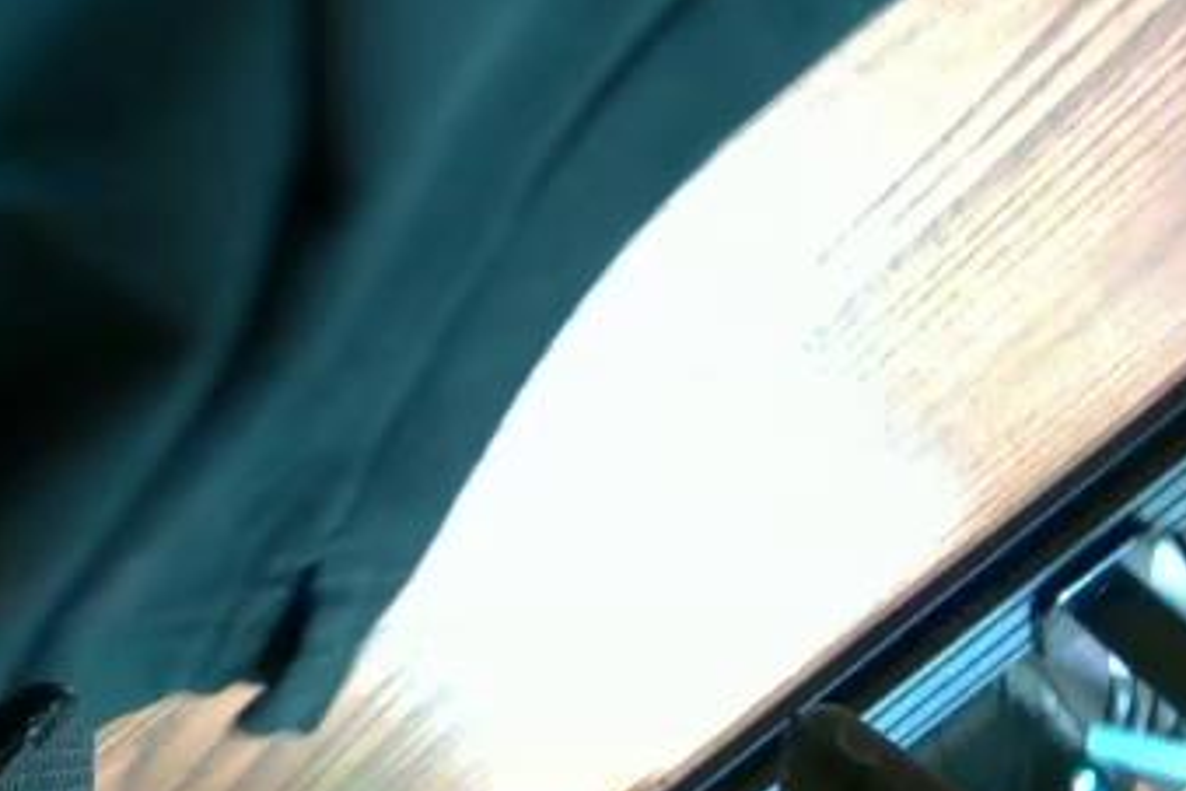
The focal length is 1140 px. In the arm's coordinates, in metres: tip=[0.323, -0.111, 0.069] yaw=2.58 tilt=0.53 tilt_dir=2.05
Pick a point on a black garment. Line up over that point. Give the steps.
Black garment: pixel (29, 99)
Where the gripper would land: (203, 319)
Gap right in the picture ≈ -0.012 m
Gap up in the picture ≈ 0.025 m
Picture right, in the arm's axes = (cos(yaw), sin(yaw)) = (cos(2.58), sin(2.58)) = (-0.846, 0.533)
Picture up, in the arm's axes = (-sin(yaw), cos(yaw)) = (-0.533, -0.846)
Move = gap right * picture right + gap up * picture up = -0.012 * (-0.846, 0.533) + 0.025 * (-0.533, -0.846) = (-0.003, -0.028) m
Goal = tip + move = (0.323, -0.111) + (-0.003, -0.028) = (0.320, -0.139) m
Length of the move = sqrt((-0.003)^2 + (-0.028)^2) = 0.028 m
Lined up before the move (within 0.02 m)? 0.028 >= 0.02, so no
